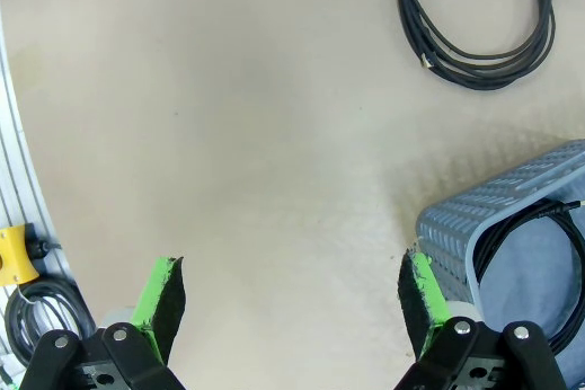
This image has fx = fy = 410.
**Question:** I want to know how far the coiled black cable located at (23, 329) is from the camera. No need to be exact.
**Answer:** 45 cm

